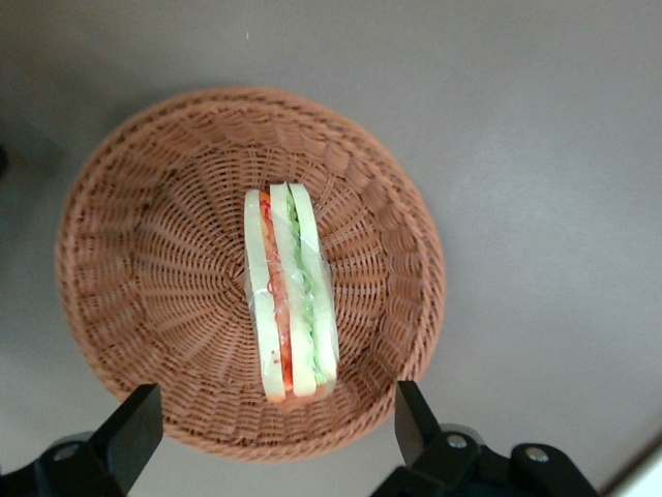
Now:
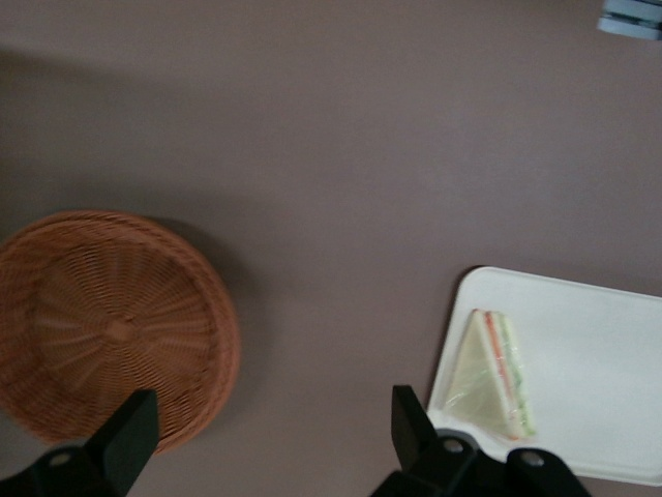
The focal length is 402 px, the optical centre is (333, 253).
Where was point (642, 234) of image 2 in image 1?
out of view
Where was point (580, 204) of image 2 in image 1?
out of view
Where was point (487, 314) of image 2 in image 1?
out of view
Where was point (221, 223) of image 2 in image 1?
[455, 192]
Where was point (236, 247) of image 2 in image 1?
[457, 233]
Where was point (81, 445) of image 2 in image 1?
on the gripper
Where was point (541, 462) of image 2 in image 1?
on the gripper
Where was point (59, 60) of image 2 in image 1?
out of view
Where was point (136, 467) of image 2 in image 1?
on the gripper
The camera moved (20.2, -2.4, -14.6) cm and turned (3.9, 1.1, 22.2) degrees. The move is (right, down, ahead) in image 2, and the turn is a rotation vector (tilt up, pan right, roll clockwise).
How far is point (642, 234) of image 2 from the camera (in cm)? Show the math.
Match in image 1: out of view, so can't triangulate
Depth by eye ≈ 49.8 cm
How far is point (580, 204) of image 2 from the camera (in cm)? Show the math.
Match in image 1: out of view, so can't triangulate
Depth by eye ≈ 48.8 cm
